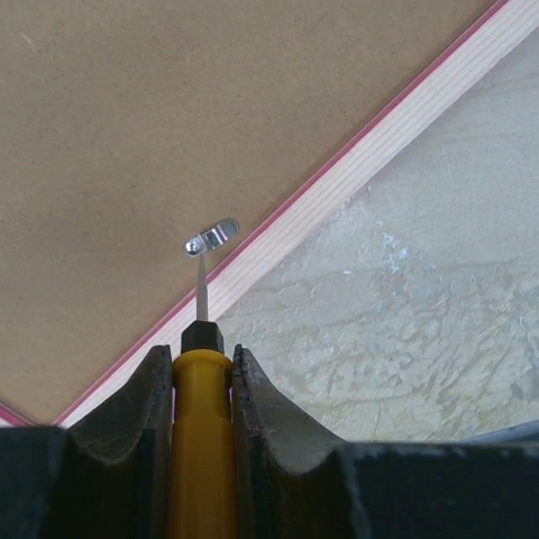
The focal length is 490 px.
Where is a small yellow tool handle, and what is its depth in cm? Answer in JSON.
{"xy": [203, 496], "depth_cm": 9.4}
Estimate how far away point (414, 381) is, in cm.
24.6
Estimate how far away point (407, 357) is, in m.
0.24
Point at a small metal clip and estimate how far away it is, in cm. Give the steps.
Location: (210, 238)
Edges: (186, 253), (237, 224)
Size in pixels = √((237 − 186)² + (253 − 224)²) = 59 px
Real size ≈ 2.4 cm
Distance = focal length × real size ÷ size in pixels = 490 × 2.4 ÷ 59 = 19.9 cm
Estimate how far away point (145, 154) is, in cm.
18.5
